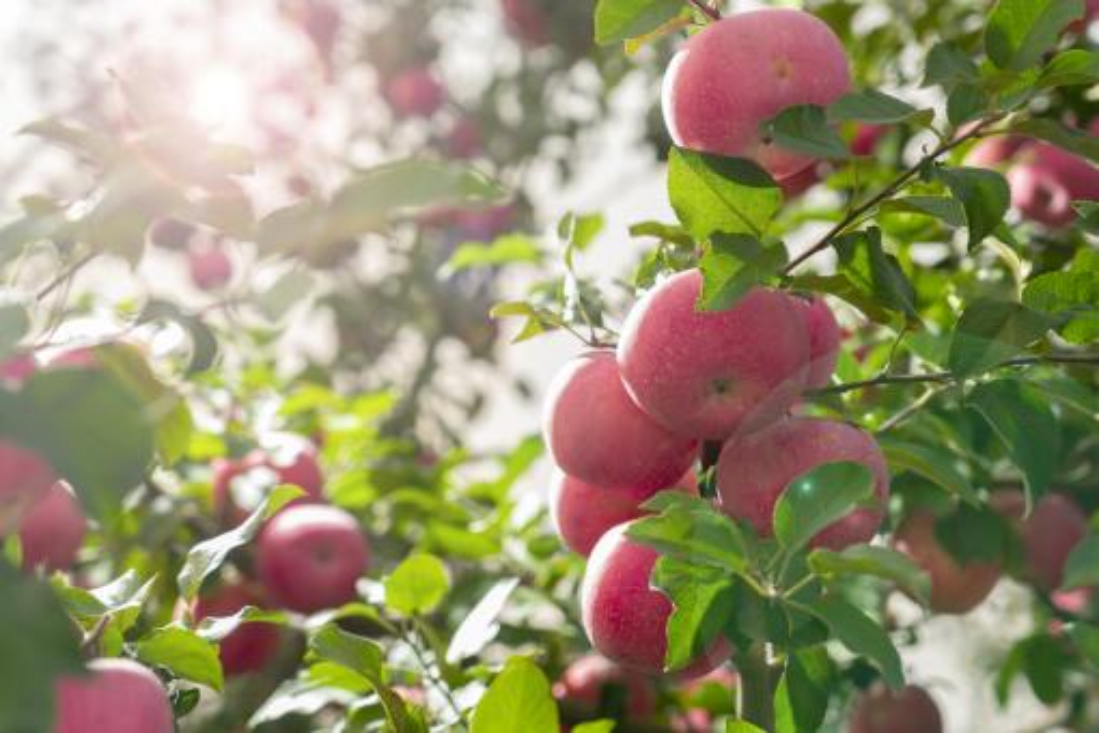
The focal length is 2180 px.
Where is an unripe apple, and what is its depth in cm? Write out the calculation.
Pixel: (753, 83)
Edges: (669, 128), (839, 39)
Apparent size = sqrt((839 - 669)**2 + (128 - 39)**2) = 192 px
Physical size ~ 8.6 cm
Depth = focal length * physical size / apparent size = 2180 * 8.6 / 192 = 97.6 cm
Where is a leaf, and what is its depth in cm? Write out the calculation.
Pixel: (229, 542)
Edges: (179, 587), (298, 488)
Apparent size = sqrt((298 - 179)**2 + (587 - 488)**2) = 155 px
Physical size ~ 7.1 cm
Depth = focal length * physical size / apparent size = 2180 * 7.1 / 155 = 99.9 cm
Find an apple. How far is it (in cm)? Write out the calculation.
Pixel: (714, 358)
Edges: (619, 352), (807, 365)
Apparent size = sqrt((807 - 619)**2 + (365 - 352)**2) = 188 px
Physical size ~ 8.3 cm
Depth = focal length * physical size / apparent size = 2180 * 8.3 / 188 = 96.2 cm
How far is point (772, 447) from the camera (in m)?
0.98
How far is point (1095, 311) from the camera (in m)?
0.99
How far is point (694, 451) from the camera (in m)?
1.04
